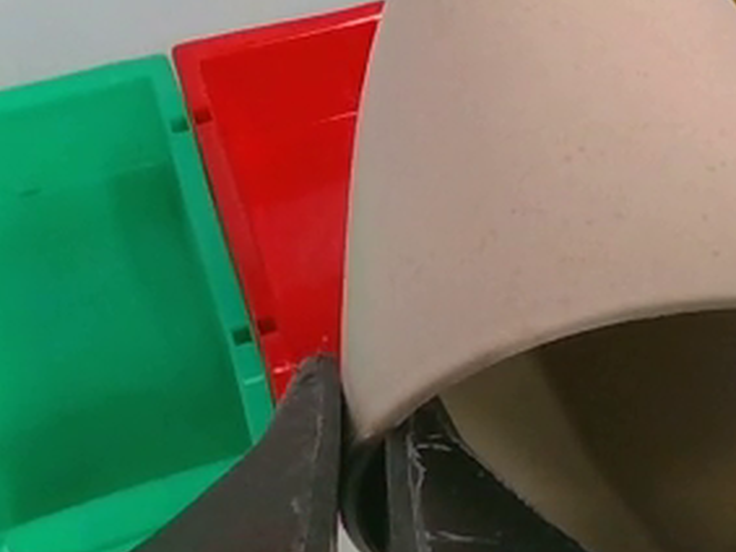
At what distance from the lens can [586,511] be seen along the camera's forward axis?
0.556 ft

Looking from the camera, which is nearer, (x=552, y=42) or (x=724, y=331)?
(x=552, y=42)

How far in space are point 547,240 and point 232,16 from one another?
0.422 m

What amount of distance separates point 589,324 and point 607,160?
0.078 ft

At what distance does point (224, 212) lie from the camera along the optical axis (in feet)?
1.263

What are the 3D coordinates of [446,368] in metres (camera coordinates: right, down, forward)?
(0.009, 0.010, 0.112)

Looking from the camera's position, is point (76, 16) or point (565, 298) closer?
point (565, 298)

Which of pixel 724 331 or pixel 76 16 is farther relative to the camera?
pixel 76 16

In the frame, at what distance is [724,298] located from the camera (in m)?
0.105

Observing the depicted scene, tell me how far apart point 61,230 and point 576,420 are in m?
0.333

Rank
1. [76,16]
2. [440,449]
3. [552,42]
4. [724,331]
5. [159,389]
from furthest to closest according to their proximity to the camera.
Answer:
[76,16], [159,389], [724,331], [552,42], [440,449]

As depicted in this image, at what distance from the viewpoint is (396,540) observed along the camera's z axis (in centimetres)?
8.6

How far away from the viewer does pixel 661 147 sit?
120 millimetres

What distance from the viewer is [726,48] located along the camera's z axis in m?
0.137

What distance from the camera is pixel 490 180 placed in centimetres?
12.5

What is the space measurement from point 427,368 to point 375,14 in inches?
13.09

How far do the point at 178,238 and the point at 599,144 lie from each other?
360 millimetres

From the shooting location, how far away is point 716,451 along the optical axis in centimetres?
16.8

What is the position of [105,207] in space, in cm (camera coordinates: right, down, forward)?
(-12.0, -3.2, 46.6)

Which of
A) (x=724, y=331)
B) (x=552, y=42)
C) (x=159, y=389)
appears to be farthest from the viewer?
(x=159, y=389)

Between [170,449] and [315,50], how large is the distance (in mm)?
179

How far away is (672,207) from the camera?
0.372 feet

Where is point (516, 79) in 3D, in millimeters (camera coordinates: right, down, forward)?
(20, -26, 134)
